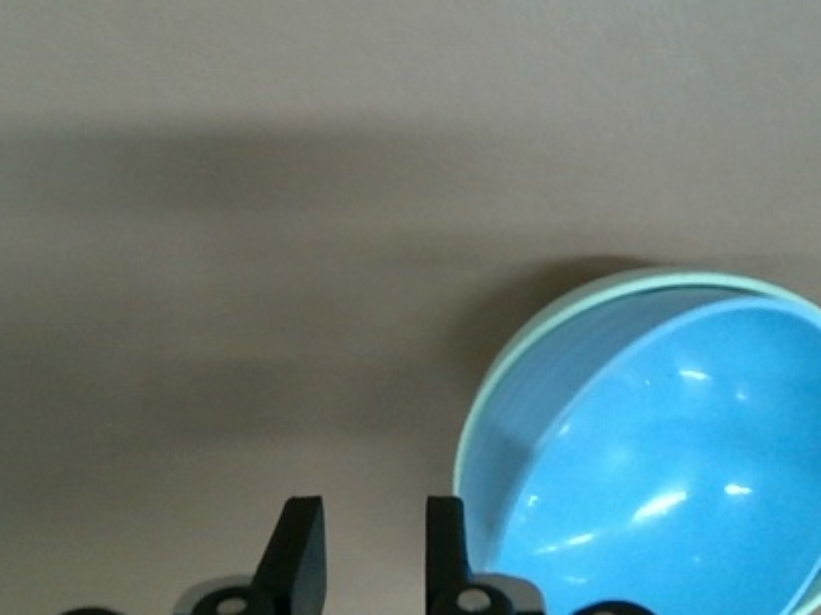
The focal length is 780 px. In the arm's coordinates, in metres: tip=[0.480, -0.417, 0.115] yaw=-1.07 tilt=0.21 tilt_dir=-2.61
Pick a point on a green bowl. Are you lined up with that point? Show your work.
Green bowl: at (483, 410)
Spot straight below the gripper: (392, 324)
Gap right in the image: about 0.028 m
Gap up in the image: about -0.005 m
Image right, in the arm's axes = (cos(yaw), sin(yaw)) = (cos(-1.07), sin(-1.07)) = (0.480, -0.877)
Image up, in the arm's axes = (-sin(yaw), cos(yaw)) = (0.877, 0.480)
Move = gap right * image right + gap up * image up = 0.028 * (0.480, -0.877) + (-0.005) * (0.877, 0.480) = (0.009, -0.027) m
New position = tip + move = (0.480, -0.417) + (0.009, -0.027) = (0.489, -0.444) m
Distance to move = sqrt(0.009^2 + (-0.027)^2) = 0.028 m
Lined up (within 0.02 m)? 0.028 >= 0.02, so no
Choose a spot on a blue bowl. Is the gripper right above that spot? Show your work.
Blue bowl: at (702, 460)
Spot straight below the gripper: (392, 324)
Gap right in the image: about 0.105 m
Gap up in the image: about -0.041 m
Image right, in the arm's axes = (cos(yaw), sin(yaw)) = (cos(-1.07), sin(-1.07)) = (0.480, -0.877)
Image up, in the arm's axes = (-sin(yaw), cos(yaw)) = (0.877, 0.480)
Move = gap right * image right + gap up * image up = 0.105 * (0.480, -0.877) + (-0.041) * (0.877, 0.480) = (0.014, -0.112) m
New position = tip + move = (0.480, -0.417) + (0.014, -0.112) = (0.494, -0.529) m
Distance to move = sqrt(0.014^2 + (-0.112)^2) = 0.113 m
Lined up (within 0.02 m)? 0.113 >= 0.02, so no
